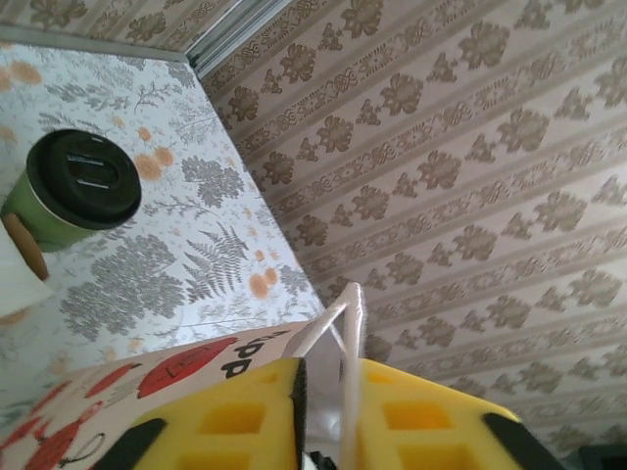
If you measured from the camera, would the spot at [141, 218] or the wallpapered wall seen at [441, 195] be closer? spot at [141, 218]
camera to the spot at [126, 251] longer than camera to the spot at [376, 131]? no
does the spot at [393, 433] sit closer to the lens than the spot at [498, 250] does yes
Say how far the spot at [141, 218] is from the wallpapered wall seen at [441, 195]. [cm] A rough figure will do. 47
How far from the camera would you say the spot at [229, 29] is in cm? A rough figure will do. 68
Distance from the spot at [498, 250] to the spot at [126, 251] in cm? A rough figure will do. 57
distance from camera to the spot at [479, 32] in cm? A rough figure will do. 56
